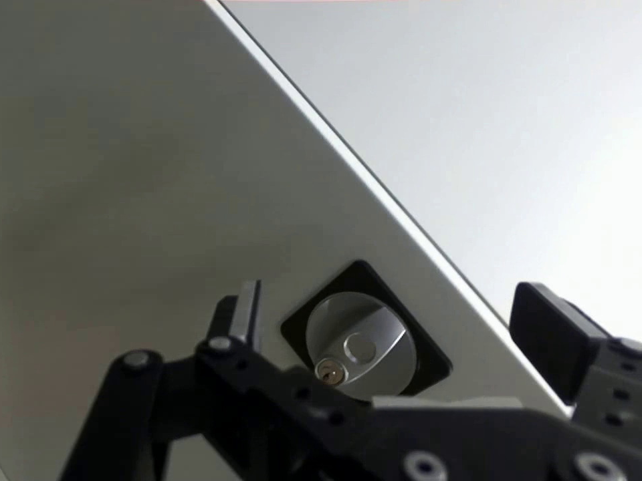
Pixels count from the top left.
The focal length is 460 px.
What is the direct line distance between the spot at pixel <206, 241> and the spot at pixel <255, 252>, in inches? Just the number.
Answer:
1.7
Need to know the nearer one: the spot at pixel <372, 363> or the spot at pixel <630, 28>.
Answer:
spot at pixel <372, 363>
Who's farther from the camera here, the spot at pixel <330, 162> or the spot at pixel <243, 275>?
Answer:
spot at pixel <243, 275>
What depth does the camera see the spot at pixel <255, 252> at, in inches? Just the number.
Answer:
12.3
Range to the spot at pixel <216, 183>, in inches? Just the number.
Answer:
12.3
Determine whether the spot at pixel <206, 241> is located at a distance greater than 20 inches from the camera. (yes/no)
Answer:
No
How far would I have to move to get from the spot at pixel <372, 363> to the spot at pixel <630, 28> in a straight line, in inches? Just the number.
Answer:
28.5
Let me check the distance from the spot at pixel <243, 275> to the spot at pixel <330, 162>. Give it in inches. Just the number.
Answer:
4.1
